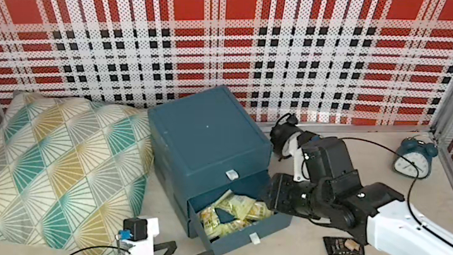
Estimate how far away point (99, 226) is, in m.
0.905
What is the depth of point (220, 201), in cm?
97.5
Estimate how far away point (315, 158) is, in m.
0.689
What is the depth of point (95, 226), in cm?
90.3
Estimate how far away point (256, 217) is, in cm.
95.4
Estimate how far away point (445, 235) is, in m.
0.546
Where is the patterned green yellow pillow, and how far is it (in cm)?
(72, 174), 94.6 cm
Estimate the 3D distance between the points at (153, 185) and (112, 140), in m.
0.171
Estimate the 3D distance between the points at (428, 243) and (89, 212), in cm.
61.3
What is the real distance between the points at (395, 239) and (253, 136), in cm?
40.5
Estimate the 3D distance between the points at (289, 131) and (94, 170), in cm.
47.6
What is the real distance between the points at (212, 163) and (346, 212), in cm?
31.2
